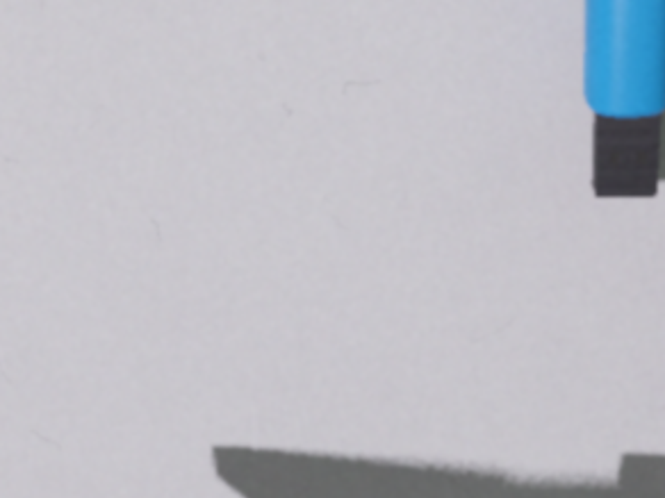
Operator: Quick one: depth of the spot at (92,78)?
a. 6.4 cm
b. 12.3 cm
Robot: b
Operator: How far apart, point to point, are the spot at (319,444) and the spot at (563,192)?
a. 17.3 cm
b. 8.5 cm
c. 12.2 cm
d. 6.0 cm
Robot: d
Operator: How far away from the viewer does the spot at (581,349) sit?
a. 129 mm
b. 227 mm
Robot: a
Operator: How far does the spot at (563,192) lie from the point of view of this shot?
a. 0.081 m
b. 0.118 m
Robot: b
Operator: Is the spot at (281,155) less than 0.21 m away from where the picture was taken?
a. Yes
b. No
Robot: a
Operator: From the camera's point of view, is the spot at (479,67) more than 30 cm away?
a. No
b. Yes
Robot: a
